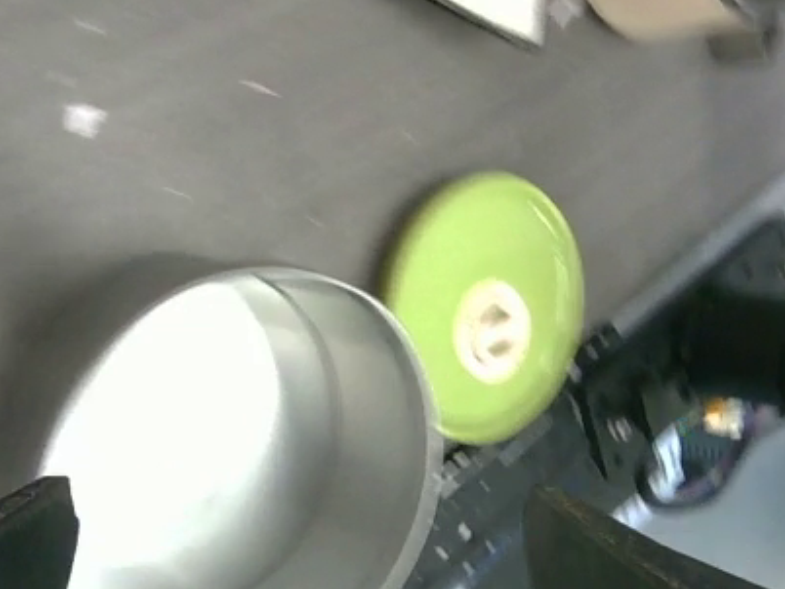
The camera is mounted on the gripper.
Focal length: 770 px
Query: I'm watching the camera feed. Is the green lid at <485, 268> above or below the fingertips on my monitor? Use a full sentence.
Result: In the picture, the green lid at <485, 268> is above the fingertips.
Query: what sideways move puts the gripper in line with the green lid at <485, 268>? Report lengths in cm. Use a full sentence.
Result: For the fingers to line up with the green lid at <485, 268>, the hand should shift 8 cm right.
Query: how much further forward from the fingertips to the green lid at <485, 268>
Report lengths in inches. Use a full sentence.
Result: Counting only the direction the gripper points, the green lid at <485, 268> is ahead of the jaw tips by 7 in.
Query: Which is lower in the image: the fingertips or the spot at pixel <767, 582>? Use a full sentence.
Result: In the image, the spot at pixel <767, 582> appears lower than the fingertips.
